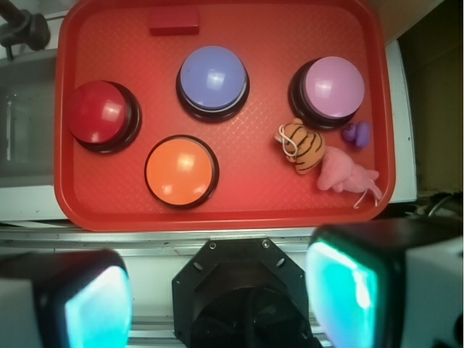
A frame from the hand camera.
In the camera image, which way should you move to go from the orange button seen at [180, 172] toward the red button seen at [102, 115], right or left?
Left.
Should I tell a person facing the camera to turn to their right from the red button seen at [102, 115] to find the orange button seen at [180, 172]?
No.
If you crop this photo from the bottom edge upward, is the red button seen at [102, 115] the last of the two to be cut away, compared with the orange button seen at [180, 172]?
Yes.
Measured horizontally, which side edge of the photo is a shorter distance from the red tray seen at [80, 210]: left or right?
Left.
